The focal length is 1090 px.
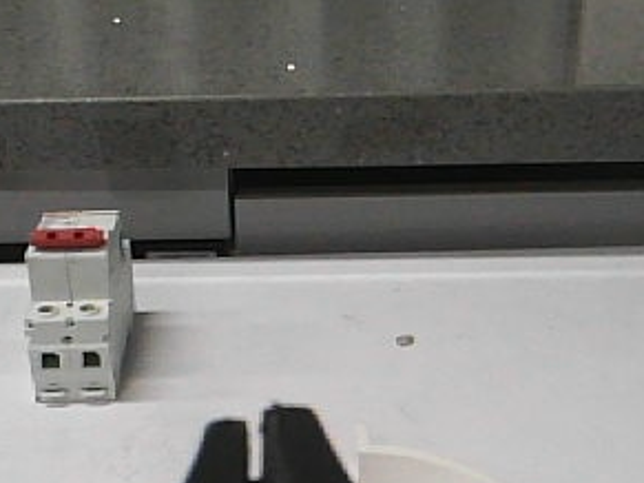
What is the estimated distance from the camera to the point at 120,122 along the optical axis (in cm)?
54.7

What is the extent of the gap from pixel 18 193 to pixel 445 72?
0.236 m

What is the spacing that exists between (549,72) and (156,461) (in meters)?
0.290

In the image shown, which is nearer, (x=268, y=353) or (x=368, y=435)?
(x=368, y=435)

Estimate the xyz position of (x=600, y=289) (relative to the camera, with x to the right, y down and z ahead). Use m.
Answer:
(0.141, 0.024, 0.569)

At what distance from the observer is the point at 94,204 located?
586 mm

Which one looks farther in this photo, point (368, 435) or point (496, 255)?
point (496, 255)

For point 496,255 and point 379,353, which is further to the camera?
point 496,255

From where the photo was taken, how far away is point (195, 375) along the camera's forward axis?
49.3 cm

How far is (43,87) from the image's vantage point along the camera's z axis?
22.07 inches

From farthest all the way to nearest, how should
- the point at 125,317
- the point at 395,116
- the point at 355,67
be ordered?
the point at 355,67, the point at 395,116, the point at 125,317

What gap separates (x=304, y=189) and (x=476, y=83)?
110mm

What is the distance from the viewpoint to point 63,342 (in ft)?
1.508

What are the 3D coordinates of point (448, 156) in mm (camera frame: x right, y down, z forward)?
(64, -44, 561)

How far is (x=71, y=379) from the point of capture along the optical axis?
467 millimetres

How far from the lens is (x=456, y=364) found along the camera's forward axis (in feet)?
1.654

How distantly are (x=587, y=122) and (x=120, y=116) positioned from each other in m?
0.235

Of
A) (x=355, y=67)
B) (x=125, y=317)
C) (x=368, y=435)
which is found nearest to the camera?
(x=368, y=435)

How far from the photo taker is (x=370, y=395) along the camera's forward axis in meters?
0.480

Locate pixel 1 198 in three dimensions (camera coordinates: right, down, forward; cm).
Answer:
(-17.2, -2.3, 57.4)

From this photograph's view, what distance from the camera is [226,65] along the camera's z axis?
595mm

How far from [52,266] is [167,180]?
0.137 metres

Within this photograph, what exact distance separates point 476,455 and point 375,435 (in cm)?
4.2
